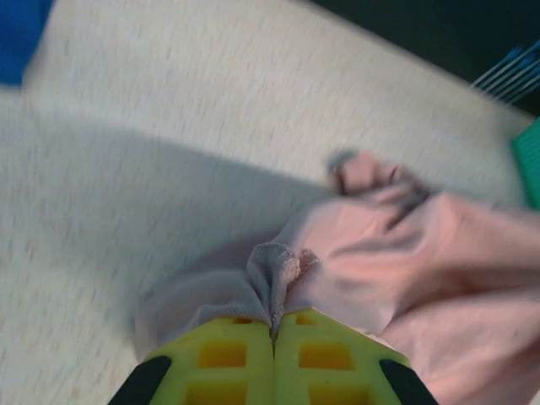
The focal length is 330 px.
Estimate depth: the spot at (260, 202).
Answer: 32.1 centimetres
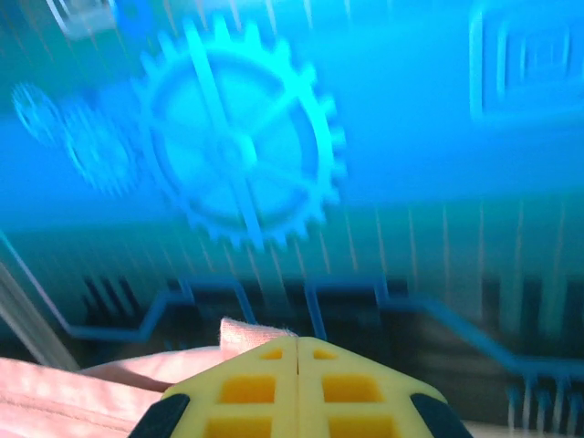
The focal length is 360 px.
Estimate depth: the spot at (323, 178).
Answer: 42.4 centimetres
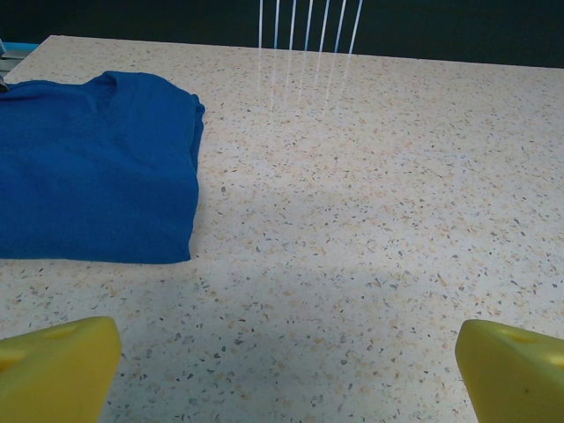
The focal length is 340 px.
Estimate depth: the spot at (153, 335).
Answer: 17.0 centimetres
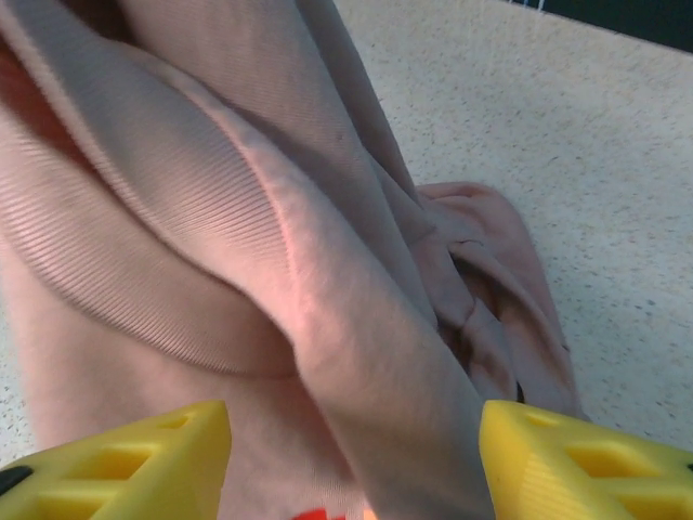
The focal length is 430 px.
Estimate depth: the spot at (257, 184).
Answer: 8.4 centimetres
